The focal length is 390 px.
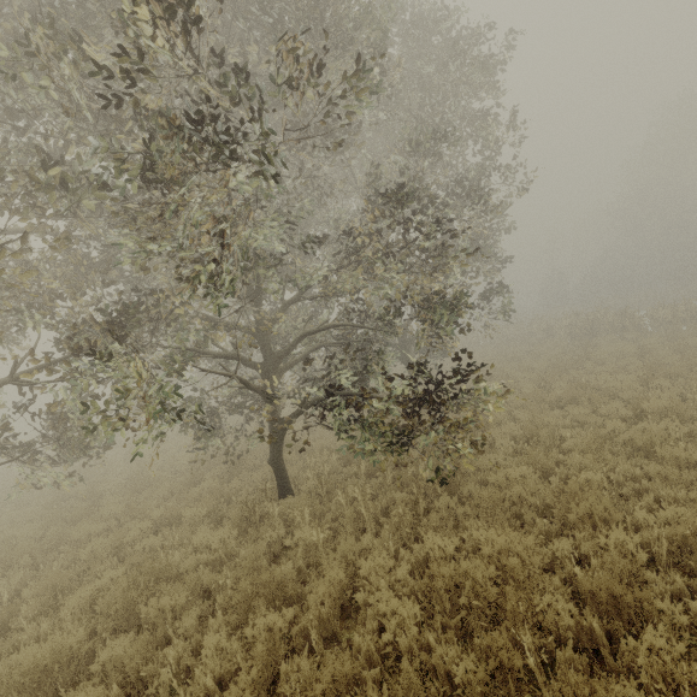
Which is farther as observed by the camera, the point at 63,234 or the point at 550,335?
the point at 550,335

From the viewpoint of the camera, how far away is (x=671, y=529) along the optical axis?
468 cm

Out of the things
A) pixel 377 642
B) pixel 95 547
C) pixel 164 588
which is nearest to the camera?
pixel 377 642

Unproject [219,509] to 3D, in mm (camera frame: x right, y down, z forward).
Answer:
(-3168, 3956, 9611)

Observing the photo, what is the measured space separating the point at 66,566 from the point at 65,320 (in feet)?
17.5

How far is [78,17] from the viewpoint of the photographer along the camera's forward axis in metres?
5.71

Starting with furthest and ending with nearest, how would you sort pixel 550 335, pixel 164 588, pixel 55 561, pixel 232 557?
pixel 550 335
pixel 55 561
pixel 232 557
pixel 164 588

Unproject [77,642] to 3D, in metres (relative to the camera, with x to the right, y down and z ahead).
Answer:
(-3.73, 4.04, 5.44)

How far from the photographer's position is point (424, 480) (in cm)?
760

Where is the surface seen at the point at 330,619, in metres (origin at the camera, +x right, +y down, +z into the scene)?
(-0.23, 3.48, 5.08)

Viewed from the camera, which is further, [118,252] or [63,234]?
[118,252]

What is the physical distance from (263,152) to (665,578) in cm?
647

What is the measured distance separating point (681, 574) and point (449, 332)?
479 cm

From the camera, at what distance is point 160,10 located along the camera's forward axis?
323 cm

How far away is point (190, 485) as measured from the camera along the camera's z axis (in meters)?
11.8

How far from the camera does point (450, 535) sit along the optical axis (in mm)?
6076

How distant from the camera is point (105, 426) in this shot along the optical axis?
562cm

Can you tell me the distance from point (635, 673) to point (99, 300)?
968 cm

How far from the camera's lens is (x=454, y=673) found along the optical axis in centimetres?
394

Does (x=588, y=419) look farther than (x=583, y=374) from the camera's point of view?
No

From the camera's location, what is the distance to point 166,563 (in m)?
6.61
